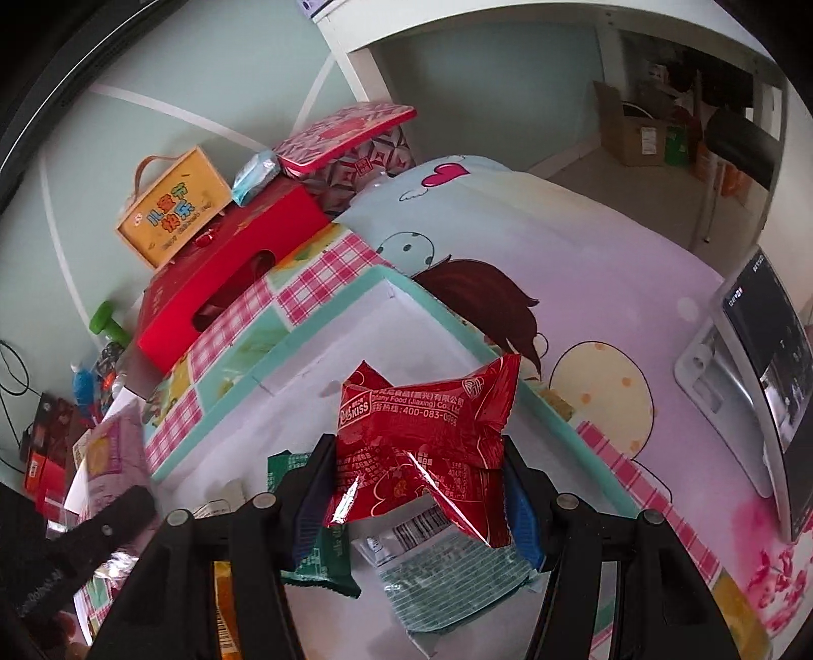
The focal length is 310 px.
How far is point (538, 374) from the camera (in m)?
0.155
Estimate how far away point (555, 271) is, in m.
0.183
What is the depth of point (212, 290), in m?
0.352
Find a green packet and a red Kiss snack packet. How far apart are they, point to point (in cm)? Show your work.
Green packet: at (325, 567), depth ≈ 11.7 cm
Red Kiss snack packet: at (410, 440), depth ≈ 9.8 cm
Gap in the image plane ≈ 8.0 cm
Depth gap = 11.7 − 9.8 = 1.9 cm
Distance = √(gap in the image plane² + depth gap²) = √(8.0² + 1.9²) = 8.2 cm
